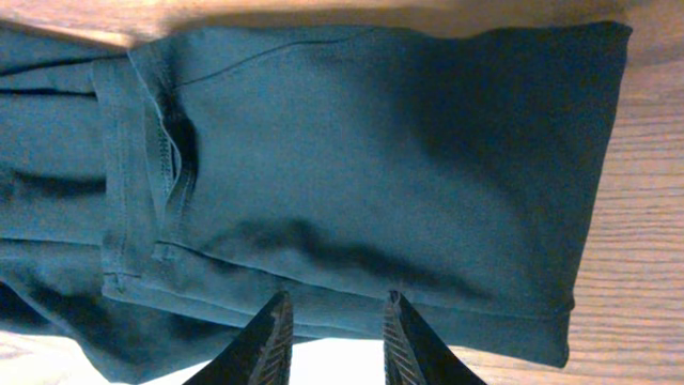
The surface at (679, 137) appears at a camera distance of 15 cm.
The surface at (237, 117) has a depth from the camera of 17 cm.
The camera sees the surface at (589, 199) at a depth of 16 cm.
The camera is separated from the surface at (53, 294) by 22 cm.
From the lens, the surface at (606, 349) is about 19 cm away.
